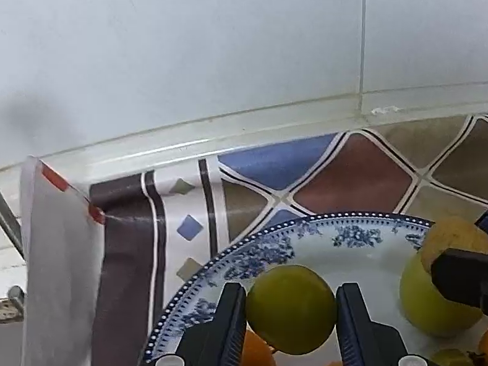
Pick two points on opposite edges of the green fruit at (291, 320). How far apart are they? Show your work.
True size ≈ 2.9 cm
Edge pixels: (291, 264), (291, 355)
Size in the image = 355 - 264 = 91 px
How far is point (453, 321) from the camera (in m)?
0.16
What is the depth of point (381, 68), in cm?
25.3
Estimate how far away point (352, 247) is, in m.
0.22
